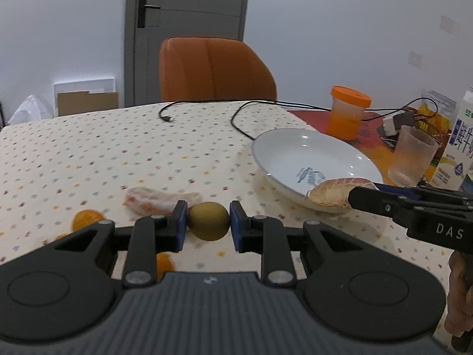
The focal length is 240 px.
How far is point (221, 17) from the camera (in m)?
1.61
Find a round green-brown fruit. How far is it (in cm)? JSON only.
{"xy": [209, 226], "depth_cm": 12.9}
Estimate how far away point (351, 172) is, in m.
0.35
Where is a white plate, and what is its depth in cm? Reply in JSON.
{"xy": [280, 143], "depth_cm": 39.3}
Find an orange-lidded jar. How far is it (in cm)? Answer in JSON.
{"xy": [347, 112], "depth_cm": 48.0}
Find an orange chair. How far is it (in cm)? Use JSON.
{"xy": [215, 73], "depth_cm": 78.2}
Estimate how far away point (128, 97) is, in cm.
166.7
